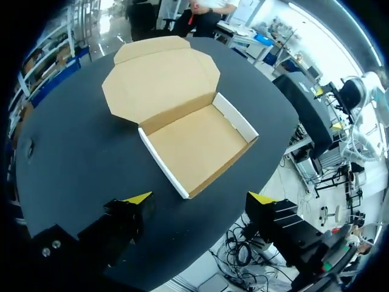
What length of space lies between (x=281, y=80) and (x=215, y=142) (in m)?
0.96

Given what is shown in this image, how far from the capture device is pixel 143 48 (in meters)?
0.18

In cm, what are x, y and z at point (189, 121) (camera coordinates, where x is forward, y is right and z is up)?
(27.8, -2.3, 6.5)

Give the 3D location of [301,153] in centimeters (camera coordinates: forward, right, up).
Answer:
(127.6, 130.7, -3.9)

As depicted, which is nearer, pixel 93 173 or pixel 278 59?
pixel 93 173

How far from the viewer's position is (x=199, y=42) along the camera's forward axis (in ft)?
1.56

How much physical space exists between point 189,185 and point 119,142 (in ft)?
0.53

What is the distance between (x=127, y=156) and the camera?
8.35 inches

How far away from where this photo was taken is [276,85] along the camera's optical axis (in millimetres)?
824

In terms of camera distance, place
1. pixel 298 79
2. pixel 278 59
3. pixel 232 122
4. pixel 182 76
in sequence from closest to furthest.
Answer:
pixel 182 76 < pixel 232 122 < pixel 298 79 < pixel 278 59

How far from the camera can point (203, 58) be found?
0.26 meters

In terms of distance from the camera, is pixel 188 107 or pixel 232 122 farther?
pixel 232 122

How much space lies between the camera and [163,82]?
0.22 meters

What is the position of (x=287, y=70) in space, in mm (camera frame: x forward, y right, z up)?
(2575, 2556, 2354)

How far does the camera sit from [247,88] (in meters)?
0.40

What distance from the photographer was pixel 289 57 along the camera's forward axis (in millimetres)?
2283

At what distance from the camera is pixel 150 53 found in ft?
0.65

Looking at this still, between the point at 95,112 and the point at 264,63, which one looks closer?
the point at 95,112

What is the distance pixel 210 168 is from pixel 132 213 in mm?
194

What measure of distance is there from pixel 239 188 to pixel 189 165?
0.377 ft

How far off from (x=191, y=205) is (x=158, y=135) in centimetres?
15.0

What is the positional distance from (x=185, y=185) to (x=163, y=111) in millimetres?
142

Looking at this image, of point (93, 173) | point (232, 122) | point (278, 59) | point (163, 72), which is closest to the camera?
point (93, 173)
